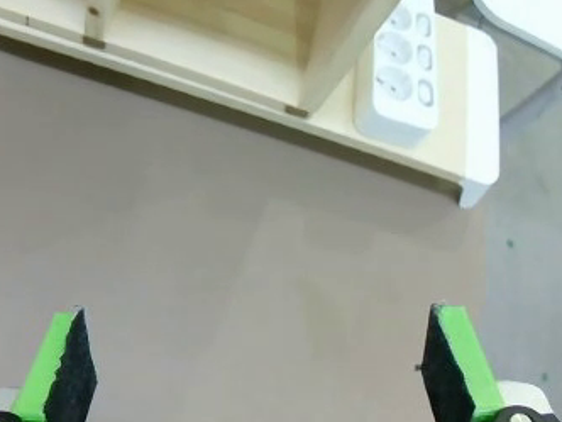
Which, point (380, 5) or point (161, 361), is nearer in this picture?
point (380, 5)

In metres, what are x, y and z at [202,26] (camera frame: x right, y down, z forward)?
(-0.070, -0.166, 0.531)

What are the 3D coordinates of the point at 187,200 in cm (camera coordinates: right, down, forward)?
(-8.4, -0.9, 54.3)

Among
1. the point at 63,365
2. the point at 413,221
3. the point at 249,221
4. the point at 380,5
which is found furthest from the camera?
the point at 413,221

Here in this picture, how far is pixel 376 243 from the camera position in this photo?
0.590m

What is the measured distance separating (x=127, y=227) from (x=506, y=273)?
145.2 centimetres

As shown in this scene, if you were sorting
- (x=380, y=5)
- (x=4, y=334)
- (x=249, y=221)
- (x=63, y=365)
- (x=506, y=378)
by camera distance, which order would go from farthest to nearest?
(x=506, y=378), (x=249, y=221), (x=4, y=334), (x=380, y=5), (x=63, y=365)

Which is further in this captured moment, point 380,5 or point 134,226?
point 134,226

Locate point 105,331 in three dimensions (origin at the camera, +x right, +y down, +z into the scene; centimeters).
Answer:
(-14.2, 10.0, 48.3)

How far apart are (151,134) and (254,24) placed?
14.0cm

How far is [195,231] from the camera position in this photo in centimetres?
53.6

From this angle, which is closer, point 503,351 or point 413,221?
point 413,221

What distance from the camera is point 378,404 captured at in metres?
0.536

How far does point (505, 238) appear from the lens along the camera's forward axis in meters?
1.759

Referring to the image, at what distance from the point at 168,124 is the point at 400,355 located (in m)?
0.306

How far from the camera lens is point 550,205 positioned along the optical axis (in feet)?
6.110

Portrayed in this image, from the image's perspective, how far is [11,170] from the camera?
0.499 m

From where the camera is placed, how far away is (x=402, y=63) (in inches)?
22.17

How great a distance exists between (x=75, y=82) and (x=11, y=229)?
0.155 meters

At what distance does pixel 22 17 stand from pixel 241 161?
0.240m

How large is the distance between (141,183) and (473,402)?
0.462 meters

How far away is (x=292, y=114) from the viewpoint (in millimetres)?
546

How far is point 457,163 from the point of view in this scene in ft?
1.936
